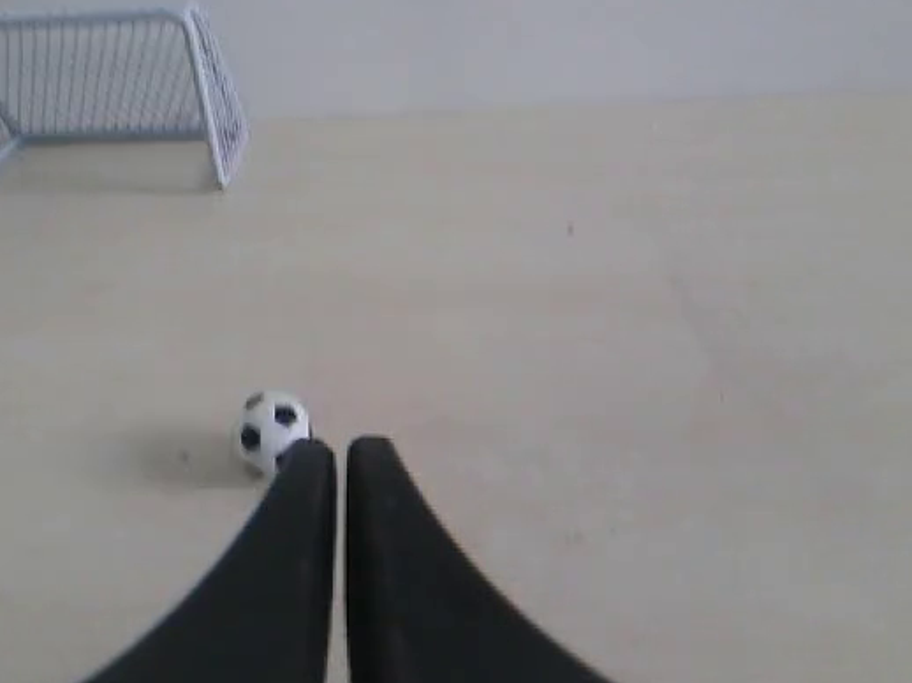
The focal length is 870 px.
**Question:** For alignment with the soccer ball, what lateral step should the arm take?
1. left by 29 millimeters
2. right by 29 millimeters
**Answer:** 1

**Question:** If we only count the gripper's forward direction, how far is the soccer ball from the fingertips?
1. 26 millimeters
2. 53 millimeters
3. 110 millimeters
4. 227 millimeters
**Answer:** 4

